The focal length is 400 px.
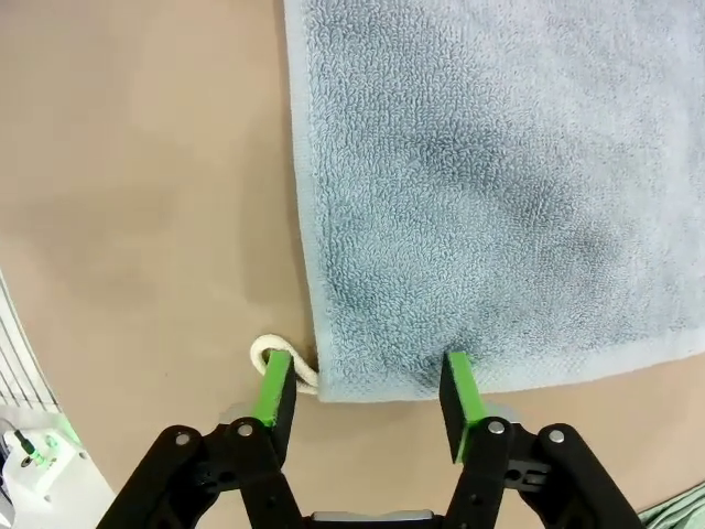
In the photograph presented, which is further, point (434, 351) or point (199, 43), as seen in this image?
point (434, 351)

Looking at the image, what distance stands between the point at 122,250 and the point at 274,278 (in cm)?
6.3

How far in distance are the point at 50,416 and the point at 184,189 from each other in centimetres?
43.3

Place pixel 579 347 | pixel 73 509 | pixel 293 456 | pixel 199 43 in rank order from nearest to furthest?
1. pixel 199 43
2. pixel 579 347
3. pixel 293 456
4. pixel 73 509

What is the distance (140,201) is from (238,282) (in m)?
0.049

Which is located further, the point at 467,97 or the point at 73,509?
the point at 73,509

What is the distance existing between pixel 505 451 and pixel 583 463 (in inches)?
0.86

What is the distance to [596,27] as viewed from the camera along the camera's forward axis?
4.12 inches

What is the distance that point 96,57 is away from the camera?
0.109 meters

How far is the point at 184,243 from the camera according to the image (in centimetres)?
13.8

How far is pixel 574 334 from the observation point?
0.504ft

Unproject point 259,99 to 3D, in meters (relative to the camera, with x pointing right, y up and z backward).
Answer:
(-0.031, 0.056, -0.119)

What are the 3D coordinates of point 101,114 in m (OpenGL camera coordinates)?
(-0.093, 0.058, -0.118)

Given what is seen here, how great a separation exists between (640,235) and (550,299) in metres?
0.050

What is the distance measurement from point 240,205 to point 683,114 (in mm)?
181

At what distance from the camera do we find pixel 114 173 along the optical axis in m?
0.127

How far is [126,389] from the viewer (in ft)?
0.546

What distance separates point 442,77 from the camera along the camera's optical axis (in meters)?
0.116

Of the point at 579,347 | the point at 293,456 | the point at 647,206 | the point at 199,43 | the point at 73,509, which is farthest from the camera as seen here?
the point at 73,509

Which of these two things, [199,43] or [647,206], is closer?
[199,43]

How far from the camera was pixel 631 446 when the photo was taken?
189 mm

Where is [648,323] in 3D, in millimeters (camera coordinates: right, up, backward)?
(140, -24, -153)

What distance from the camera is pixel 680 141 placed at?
0.119 meters
